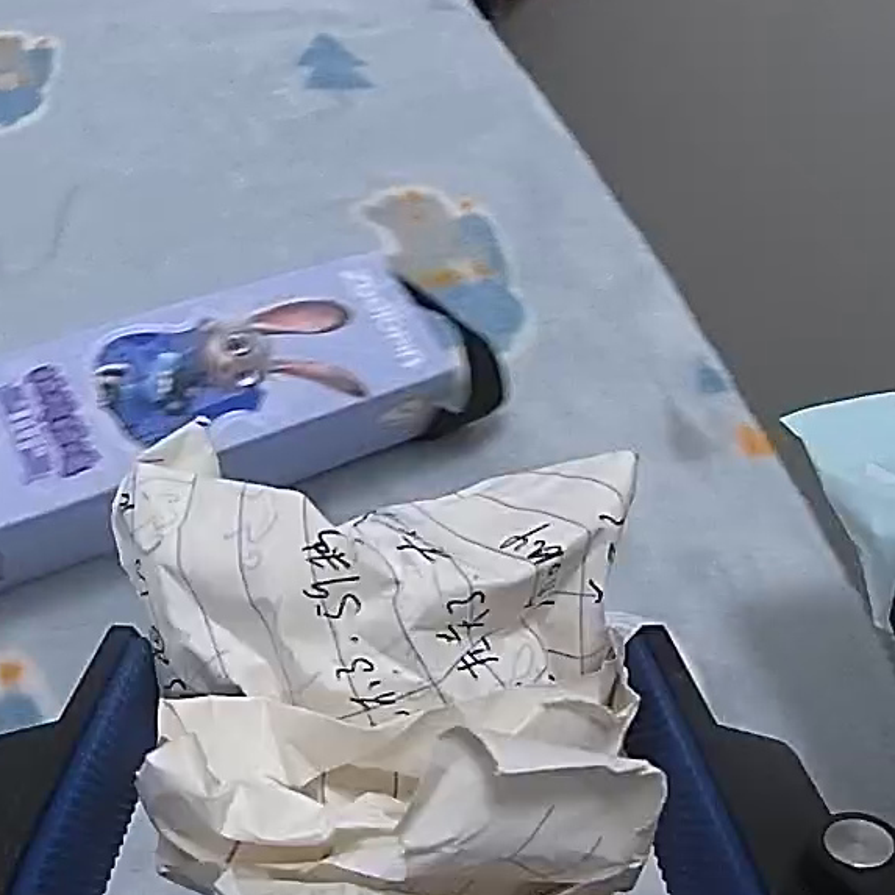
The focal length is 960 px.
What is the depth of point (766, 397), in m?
0.852
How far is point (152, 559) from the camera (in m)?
0.111
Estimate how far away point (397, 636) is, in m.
0.101
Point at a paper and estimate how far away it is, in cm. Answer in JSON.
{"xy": [392, 766], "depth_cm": 9.6}
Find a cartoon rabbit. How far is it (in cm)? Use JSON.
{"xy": [158, 385], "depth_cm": 21.8}
